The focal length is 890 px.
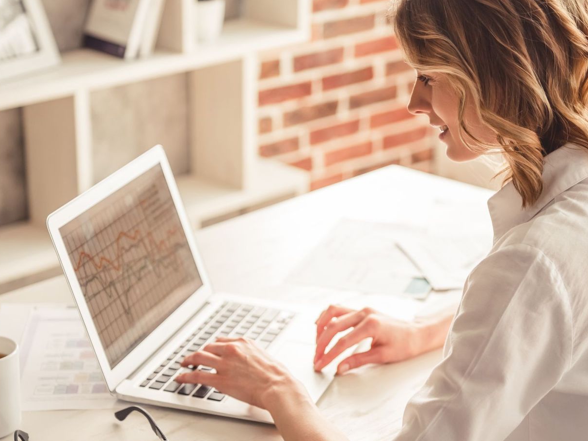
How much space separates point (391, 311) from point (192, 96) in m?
1.49

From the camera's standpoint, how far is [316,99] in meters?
3.25

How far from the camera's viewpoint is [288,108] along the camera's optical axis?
317 centimetres

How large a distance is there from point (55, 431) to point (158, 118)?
171 cm

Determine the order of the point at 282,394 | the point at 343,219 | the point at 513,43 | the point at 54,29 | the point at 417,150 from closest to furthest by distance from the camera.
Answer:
the point at 513,43
the point at 282,394
the point at 343,219
the point at 54,29
the point at 417,150

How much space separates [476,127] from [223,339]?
1.63 feet

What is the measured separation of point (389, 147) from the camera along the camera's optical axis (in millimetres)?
3559

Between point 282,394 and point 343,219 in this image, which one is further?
point 343,219

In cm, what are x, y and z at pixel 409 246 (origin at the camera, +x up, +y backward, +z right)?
(-5, -176, 23)

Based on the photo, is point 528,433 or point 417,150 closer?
point 528,433

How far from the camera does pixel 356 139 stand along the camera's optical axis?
3428 mm

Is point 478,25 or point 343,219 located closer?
point 478,25

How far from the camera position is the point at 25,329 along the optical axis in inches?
56.5

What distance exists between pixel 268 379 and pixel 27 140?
1.51 metres

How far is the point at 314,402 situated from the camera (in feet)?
4.07

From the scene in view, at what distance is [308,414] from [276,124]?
6.84 feet

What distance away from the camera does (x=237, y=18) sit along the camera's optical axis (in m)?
2.89

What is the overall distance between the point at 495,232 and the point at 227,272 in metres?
0.66

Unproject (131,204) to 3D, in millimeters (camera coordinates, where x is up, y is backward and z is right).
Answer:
(25, -1354, -248)

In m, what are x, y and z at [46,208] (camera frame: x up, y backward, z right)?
(0.03, -2.50, -0.70)

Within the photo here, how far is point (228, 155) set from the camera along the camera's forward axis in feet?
9.03

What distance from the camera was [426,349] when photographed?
1.41 meters

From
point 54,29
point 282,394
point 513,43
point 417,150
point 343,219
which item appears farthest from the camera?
point 417,150
